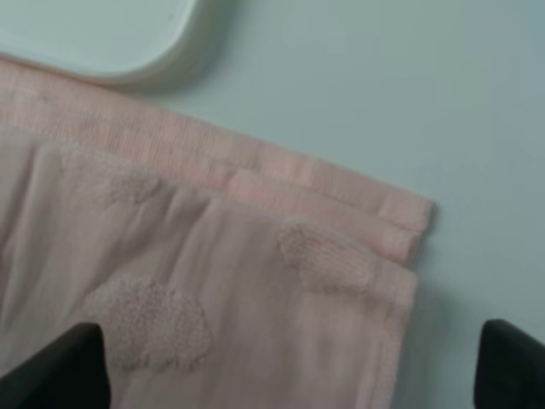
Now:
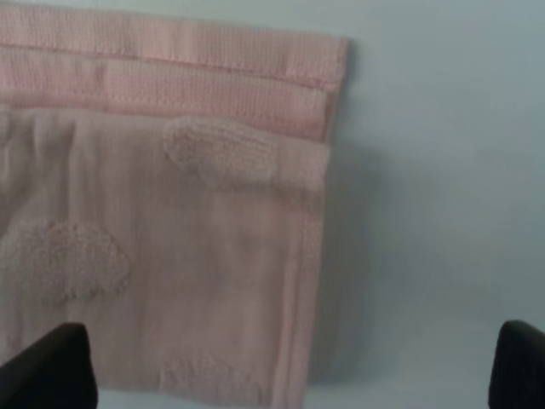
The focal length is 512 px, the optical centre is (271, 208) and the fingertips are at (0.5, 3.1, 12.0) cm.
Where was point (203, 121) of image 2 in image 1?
[317, 223]
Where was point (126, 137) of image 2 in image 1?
[250, 221]
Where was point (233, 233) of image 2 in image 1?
[314, 334]
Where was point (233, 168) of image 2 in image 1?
[334, 269]
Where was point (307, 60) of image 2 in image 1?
[398, 208]
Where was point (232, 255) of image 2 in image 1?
[308, 356]
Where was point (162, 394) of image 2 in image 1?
out of view
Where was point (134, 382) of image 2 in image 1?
out of view
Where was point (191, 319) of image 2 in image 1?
out of view
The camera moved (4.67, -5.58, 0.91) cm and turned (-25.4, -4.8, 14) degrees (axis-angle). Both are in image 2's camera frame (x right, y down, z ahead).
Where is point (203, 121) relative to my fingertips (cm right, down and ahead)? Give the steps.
Same point in image 1: (317, 223)
Lens distortion: small
With the camera's turn undone = (317, 223) rotated by (25.4, 4.8, -14) degrees = (340, -35)
Parallax in y = -35 - 121 = -156 px
Pixels from centre = -35 - 208 = -243 px
Depth = (focal length * move down - pixels from centre * move ahead) / parallax = (512 * (-5.58) - (-243) * 0.91) / (-156) = (-2856.96 - (-221.13)) / (-156) = -2635.83 / (-156) = 16.9 cm
Right of the camera = (x - centre x) * depth / focal length = (203 - 271) * 16.9 / 512 = -2.2 cm
Down from the camera = (y - centre y) * depth / focal length = (121 - 208) * 16.9 / 512 = -2.9 cm
From the fingertips = (right, down, depth) - fingertips = (-2.2, -2.9, 16.9) - (0.5, 3.1, 12.0) = (-2.7, -6.0, 4.9) cm
Is that point where the fingertips would close? no
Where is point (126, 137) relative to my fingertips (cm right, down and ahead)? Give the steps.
Same point in image 1: (250, 221)
Lens distortion: small
With the camera's turn undone = (250, 221) rotated by (25.4, 4.8, -14) degrees = (268, -17)
Parallax in y = -17 - 137 = -154 px
Pixels from centre = -17 - 208 = -225 px
Depth = (focal length * move down - pixels from centre * move ahead) / parallax = (512 * (-5.58) - (-225) * 0.91) / (-154) = (-2856.96 - (-204.75)) / (-154) = -2652.21 / (-154) = 17.2 cm
Right of the camera = (x - centre x) * depth / focal length = (126 - 271) * 17.2 / 512 = -4.9 cm
Down from the camera = (y - centre y) * depth / focal length = (137 - 208) * 17.2 / 512 = -2.4 cm
From the fingertips = (right, down, depth) - fingertips = (-4.9, -2.4, 17.2) - (0.5, 3.1, 12.0) = (-5.4, -5.5, 5.2) cm
Is that point where the fingertips would close? no
